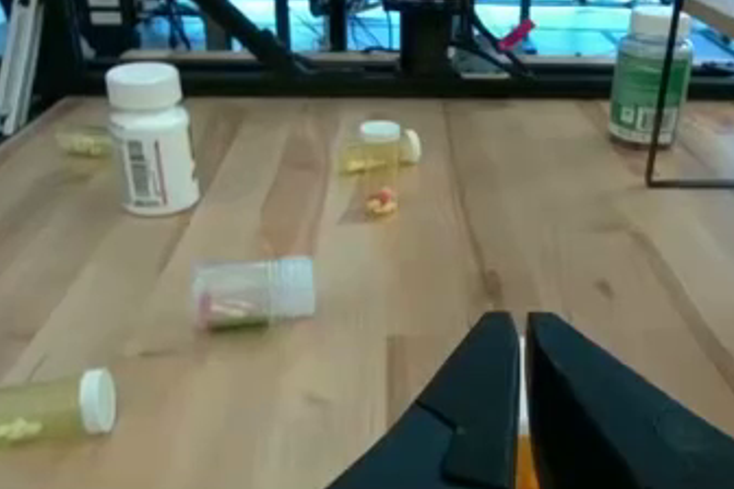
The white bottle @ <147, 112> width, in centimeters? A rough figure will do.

4 centimeters

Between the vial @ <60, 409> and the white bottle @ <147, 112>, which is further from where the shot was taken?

the white bottle

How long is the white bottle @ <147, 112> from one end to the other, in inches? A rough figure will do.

4 inches

